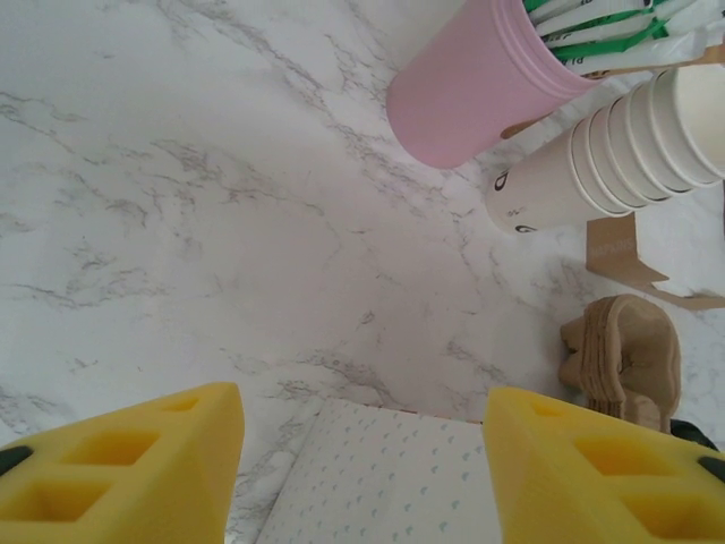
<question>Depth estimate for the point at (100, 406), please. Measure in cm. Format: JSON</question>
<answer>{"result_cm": 26.5}</answer>
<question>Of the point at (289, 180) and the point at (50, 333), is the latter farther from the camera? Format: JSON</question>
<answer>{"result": false}</answer>
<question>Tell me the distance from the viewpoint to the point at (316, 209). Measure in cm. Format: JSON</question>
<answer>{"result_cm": 35.4}</answer>
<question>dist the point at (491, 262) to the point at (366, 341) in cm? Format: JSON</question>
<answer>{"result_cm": 15.7}</answer>
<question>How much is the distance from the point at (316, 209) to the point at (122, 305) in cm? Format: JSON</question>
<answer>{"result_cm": 15.6}</answer>
